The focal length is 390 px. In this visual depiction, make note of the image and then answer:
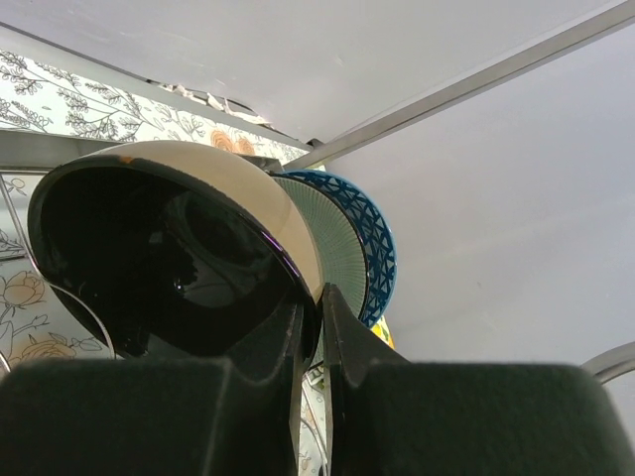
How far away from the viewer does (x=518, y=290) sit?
552 millimetres

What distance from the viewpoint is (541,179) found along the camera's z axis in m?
0.533

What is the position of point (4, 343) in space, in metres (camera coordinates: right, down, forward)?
(-0.141, 0.045, 0.173)

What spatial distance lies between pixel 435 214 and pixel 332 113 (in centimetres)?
21.6

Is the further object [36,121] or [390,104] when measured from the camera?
[390,104]

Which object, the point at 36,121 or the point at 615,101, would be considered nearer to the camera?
the point at 36,121

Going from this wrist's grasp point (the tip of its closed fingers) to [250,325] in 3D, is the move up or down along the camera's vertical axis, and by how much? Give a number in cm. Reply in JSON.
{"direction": "down", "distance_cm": 2.0}

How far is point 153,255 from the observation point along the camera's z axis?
0.178 m

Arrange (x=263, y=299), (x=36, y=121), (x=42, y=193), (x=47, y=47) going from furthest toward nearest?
1. (x=47, y=47)
2. (x=36, y=121)
3. (x=263, y=299)
4. (x=42, y=193)

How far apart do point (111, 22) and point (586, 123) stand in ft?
1.815

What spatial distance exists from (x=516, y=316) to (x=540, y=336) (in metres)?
0.040

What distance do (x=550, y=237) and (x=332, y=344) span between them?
0.546 meters

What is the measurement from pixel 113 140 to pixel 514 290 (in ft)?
1.733

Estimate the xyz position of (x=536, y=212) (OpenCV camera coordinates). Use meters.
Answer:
(0.303, -0.041, 0.537)

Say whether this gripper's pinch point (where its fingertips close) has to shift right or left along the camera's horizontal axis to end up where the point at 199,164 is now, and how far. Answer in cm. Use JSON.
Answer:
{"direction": "left", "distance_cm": 3.5}

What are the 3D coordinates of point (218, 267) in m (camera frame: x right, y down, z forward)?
(-0.046, 0.012, 0.183)

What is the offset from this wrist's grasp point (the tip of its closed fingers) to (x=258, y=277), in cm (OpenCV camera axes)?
(-2.6, -0.3, 2.9)

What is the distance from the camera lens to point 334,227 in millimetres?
229

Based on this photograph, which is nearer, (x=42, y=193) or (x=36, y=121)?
(x=42, y=193)

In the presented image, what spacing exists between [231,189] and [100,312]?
9.6 centimetres

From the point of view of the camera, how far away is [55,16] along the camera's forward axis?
0.252m

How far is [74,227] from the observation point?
149 mm

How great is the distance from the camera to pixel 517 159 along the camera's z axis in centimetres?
54.3

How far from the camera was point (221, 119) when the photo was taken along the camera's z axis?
0.415 m

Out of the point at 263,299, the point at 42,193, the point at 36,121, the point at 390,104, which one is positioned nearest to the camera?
the point at 42,193

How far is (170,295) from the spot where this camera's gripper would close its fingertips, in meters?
0.076

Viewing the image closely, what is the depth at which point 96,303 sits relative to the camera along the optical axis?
165mm
